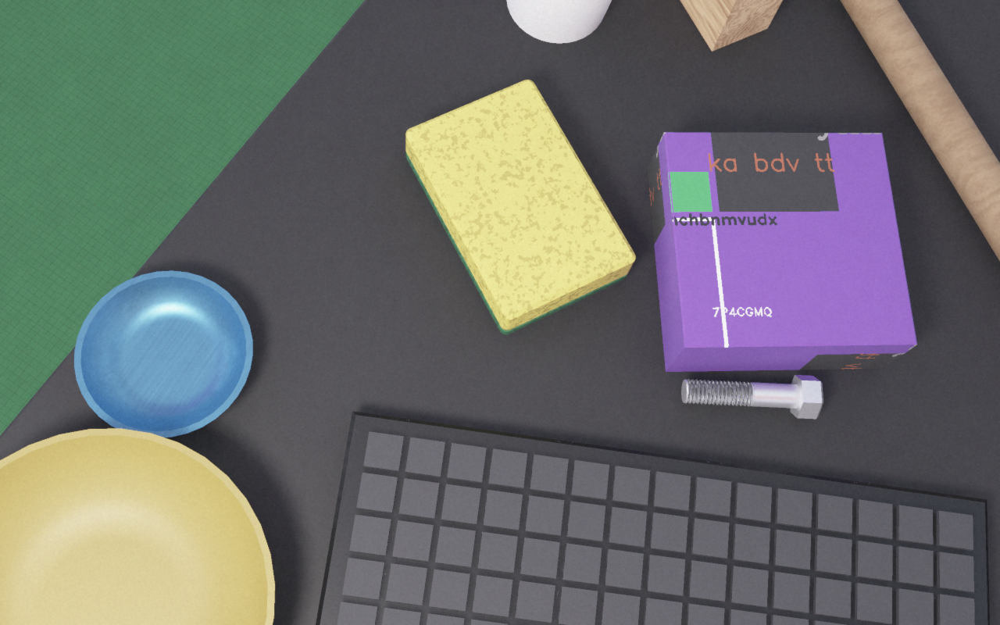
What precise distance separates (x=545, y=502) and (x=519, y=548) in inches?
0.92

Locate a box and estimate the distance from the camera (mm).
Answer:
[777,252], 531 mm

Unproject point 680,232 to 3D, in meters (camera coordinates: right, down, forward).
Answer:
(0.085, -0.038, 0.530)

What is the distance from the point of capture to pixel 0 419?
4.245 ft

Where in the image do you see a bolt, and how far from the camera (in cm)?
(759, 394), 53.5 cm

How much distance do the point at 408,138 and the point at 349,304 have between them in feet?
0.284

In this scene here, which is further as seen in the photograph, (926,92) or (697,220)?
(926,92)

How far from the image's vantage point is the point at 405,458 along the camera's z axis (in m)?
0.513

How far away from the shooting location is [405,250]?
1.840 ft

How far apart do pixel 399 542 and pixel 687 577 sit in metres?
0.130

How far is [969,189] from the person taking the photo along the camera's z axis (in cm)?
57.7

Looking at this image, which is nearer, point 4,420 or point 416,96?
point 416,96

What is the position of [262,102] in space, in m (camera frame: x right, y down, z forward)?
(-0.306, -0.271, 1.453)

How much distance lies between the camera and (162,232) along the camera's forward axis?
1.384 metres

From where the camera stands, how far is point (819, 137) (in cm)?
55.3

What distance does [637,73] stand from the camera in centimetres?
60.5

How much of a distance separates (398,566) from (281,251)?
0.547 ft

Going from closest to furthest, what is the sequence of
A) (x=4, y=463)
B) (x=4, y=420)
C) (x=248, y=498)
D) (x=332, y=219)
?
(x=4, y=463), (x=248, y=498), (x=332, y=219), (x=4, y=420)

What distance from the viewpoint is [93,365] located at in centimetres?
51.7
